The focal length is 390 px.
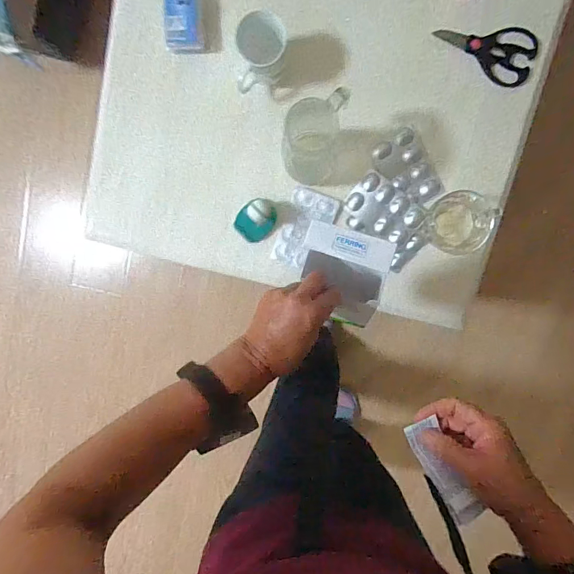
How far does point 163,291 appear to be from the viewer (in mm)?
1271

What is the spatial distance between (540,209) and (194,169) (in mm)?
1294

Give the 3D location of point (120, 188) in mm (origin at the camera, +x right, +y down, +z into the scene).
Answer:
(-325, -190, 780)

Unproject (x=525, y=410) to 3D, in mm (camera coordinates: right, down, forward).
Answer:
(812, 421, 1281)

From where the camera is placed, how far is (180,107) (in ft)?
2.435

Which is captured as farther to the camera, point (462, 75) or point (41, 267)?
point (41, 267)

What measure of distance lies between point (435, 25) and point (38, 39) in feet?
3.215

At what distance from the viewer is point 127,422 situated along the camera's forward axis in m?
0.353

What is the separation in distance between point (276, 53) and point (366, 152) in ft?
0.731

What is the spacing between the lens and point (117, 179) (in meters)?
0.778

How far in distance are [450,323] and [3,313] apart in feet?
4.522

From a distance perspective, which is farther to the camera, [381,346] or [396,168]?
[381,346]

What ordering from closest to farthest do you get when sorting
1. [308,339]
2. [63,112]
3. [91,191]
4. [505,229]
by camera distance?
[308,339] → [91,191] → [63,112] → [505,229]

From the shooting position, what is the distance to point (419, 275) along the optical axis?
0.761 m

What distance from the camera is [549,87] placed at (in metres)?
1.393

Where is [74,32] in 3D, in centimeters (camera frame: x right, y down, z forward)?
(-58.3, -69.6, 112.0)

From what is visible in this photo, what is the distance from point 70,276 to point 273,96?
0.977m

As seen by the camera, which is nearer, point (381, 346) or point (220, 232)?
point (220, 232)

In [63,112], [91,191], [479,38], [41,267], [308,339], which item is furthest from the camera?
[41,267]

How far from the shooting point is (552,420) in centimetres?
128.2

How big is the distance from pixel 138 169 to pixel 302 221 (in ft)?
1.092

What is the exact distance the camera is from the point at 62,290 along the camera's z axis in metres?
1.330

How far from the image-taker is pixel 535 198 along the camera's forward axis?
56.53 inches
